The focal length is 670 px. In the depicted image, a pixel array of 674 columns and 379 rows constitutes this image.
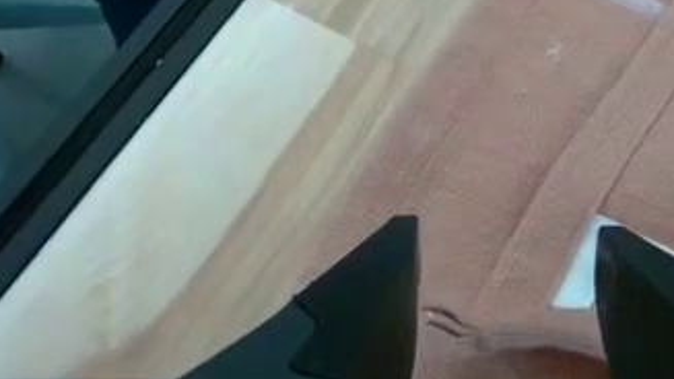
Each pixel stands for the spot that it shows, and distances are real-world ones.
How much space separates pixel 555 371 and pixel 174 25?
139mm

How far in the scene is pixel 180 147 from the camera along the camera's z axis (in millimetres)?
182

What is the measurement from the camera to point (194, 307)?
6.57 inches

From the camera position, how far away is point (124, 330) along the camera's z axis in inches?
6.57

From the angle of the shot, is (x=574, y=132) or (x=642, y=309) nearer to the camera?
(x=642, y=309)

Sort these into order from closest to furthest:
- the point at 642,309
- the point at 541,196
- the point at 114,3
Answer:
the point at 642,309 → the point at 541,196 → the point at 114,3

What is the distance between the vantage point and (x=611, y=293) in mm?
92

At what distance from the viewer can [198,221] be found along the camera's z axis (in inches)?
6.85

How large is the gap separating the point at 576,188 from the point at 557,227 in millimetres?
12

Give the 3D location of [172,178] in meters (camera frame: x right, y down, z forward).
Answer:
(-0.041, -0.003, 0.179)

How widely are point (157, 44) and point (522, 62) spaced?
0.337ft

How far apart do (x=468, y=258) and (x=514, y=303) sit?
0.051 feet

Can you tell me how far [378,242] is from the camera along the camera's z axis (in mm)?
95

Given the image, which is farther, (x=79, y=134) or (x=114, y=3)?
(x=114, y=3)

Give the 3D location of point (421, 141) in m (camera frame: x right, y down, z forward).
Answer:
(0.023, -0.013, 0.175)

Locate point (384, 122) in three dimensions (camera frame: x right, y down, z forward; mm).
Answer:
(13, -18, 178)

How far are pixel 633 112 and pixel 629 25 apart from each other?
0.03 meters

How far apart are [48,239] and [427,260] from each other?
93 mm

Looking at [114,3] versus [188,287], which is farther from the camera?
[114,3]

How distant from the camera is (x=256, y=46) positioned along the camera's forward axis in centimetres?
19.0

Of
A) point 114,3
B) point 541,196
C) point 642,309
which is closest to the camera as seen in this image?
point 642,309

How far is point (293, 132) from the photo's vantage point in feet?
0.59

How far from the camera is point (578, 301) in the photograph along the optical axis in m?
0.15
